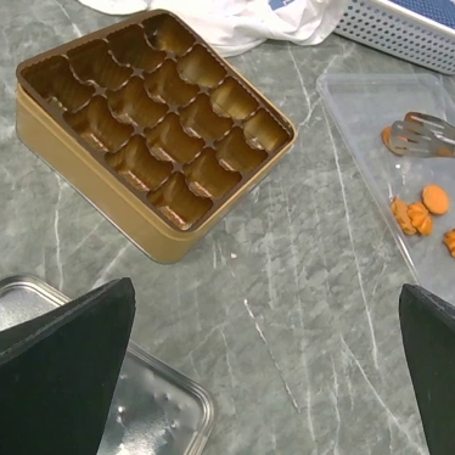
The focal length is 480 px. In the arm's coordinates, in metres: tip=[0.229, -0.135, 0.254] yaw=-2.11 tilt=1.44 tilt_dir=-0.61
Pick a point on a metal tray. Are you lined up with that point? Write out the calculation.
Metal tray: pixel (162, 415)
Where the gripper would land if it went straight down: (122, 419)
Gap right in the picture ≈ 0.028 m
Gap up in the picture ≈ 0.006 m
Picture right, in the arm's axes = (cos(yaw), sin(yaw)) = (cos(-2.11), sin(-2.11)) = (-0.513, -0.858)
Picture up, in the arm's axes = (-sin(yaw), cos(yaw)) = (0.858, -0.513)
Move = gap right × picture right + gap up × picture up = 0.028 × (-0.513, -0.858) + 0.006 × (0.858, -0.513) = (-0.009, -0.027) m
New position = tip + move = (0.229, -0.135) + (-0.009, -0.027) = (0.220, -0.162) m
Length of the move = √((-0.009)² + (-0.027)²) = 0.028 m
Lined up (within 0.02 m)? 0.028 ≥ 0.02, so no
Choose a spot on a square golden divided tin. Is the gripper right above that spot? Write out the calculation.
Square golden divided tin: pixel (133, 108)
Where the gripper would land if it went straight down: (122, 419)
Gap right in the picture ≈ -0.043 m (measured parallel to the ground, though from here the point appears right of the landing spot)
Gap up in the picture ≈ 0.246 m
Picture right, in the arm's axes = (cos(yaw), sin(yaw)) = (cos(-2.11), sin(-2.11)) = (-0.513, -0.858)
Picture up, in the arm's axes = (-sin(yaw), cos(yaw)) = (0.858, -0.513)
Move = gap right × picture right + gap up × picture up = -0.043 × (-0.513, -0.858) + 0.246 × (0.858, -0.513) = (0.233, -0.089) m
New position = tip + move = (0.229, -0.135) + (0.233, -0.089) = (0.462, -0.224) m
Length of the move = √(0.233² + (-0.089)²) = 0.249 m
Lined up (within 0.02 m)? 0.249 ≥ 0.02, so no
